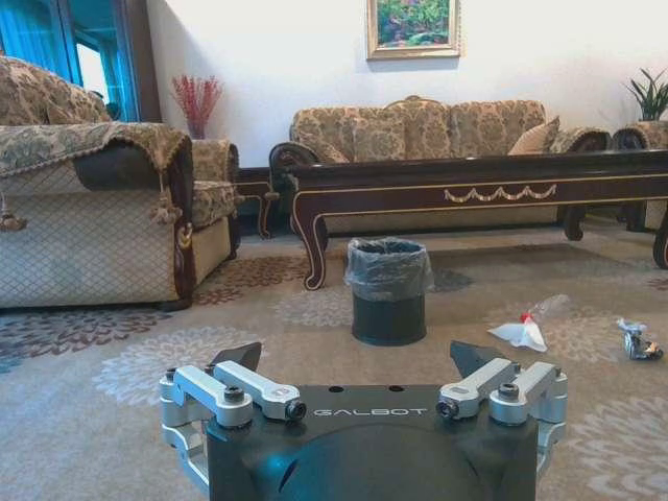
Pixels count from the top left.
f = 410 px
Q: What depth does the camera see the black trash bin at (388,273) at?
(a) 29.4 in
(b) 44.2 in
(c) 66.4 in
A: (b) 44.2 in
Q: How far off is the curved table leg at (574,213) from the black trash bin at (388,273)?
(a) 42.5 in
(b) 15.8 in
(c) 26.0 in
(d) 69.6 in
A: (d) 69.6 in
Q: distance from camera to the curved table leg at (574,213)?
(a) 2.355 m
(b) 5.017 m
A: (a) 2.355 m
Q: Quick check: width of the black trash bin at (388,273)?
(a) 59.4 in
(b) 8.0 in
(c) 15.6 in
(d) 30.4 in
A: (b) 8.0 in
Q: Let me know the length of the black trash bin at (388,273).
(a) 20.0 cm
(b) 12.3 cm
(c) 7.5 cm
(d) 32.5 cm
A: (d) 32.5 cm
